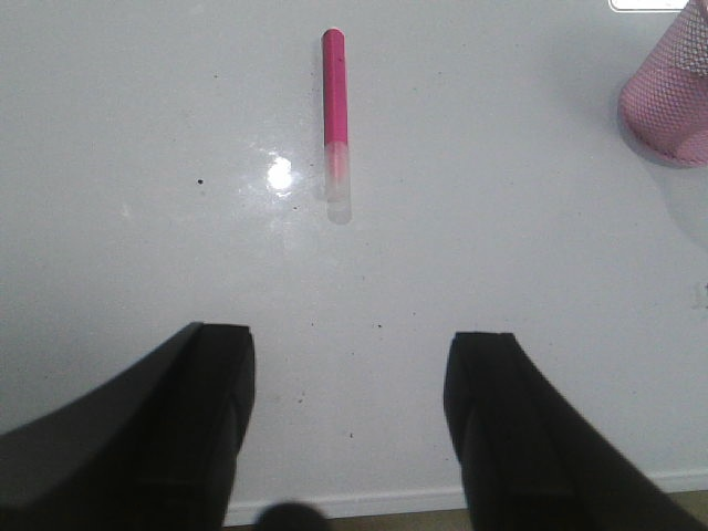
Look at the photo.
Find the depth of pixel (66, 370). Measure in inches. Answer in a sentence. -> The range from the camera to pixel (66, 370) is 11.4 in.
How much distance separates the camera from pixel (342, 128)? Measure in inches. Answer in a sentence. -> In this image, the depth of pixel (342, 128) is roughly 13.7 in.
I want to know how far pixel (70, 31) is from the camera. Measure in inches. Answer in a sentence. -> In camera coordinates, pixel (70, 31) has a depth of 15.3 in.
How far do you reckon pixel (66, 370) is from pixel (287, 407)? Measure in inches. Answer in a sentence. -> Pixel (66, 370) and pixel (287, 407) are 4.7 in apart.
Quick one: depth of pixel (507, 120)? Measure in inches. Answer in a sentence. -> The distance between the lens and pixel (507, 120) is 14.5 in.
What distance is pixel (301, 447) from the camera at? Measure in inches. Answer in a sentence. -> Pixel (301, 447) appears at a camera distance of 10.9 in.
